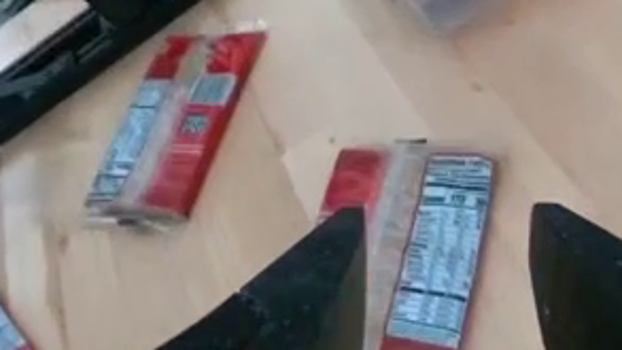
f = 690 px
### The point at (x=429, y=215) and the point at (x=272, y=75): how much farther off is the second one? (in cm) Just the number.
13.5

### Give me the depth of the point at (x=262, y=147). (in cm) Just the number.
48.5

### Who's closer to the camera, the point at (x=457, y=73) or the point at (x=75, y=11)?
point at (x=457, y=73)

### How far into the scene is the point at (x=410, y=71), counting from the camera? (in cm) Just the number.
44.9

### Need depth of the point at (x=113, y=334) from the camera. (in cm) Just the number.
47.0

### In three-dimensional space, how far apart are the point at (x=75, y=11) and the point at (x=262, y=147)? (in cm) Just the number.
32.1

